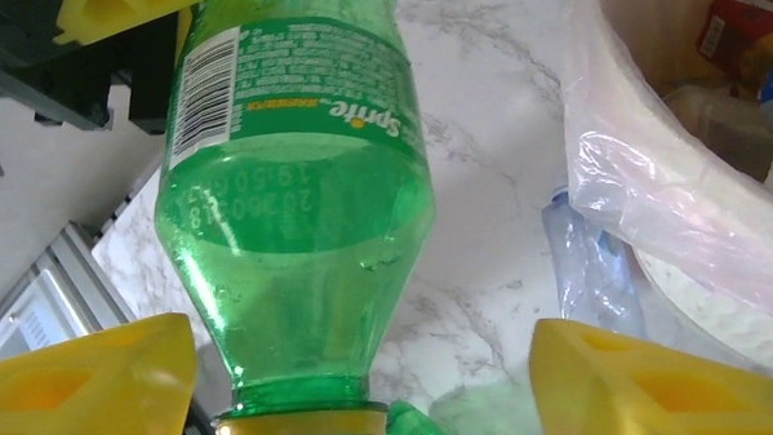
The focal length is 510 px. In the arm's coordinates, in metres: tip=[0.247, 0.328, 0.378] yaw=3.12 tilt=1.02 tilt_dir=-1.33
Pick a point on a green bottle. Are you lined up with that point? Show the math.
Green bottle: at (289, 155)
Where the gripper would land if it went straight down: (363, 342)
Gap right in the image ≈ -0.006 m
Gap up in the image ≈ 0.029 m
Image right, in the arm's axes = (cos(yaw), sin(yaw)) = (cos(3.12), sin(3.12)) = (-1.000, 0.022)
Image up, in the arm's axes = (-sin(yaw), cos(yaw)) = (-0.022, -1.000)
Move = gap right × image right + gap up × image up = -0.006 × (-1.000, 0.022) + 0.029 × (-0.022, -1.000) = (0.005, -0.029) m
Goal = tip + move = (0.247, 0.328) + (0.005, -0.029) = (0.252, 0.299) m
Length of the move = √(0.005² + (-0.029)²) = 0.029 m
Lined up (within 0.02 m)? 0.029 ≥ 0.02, so no
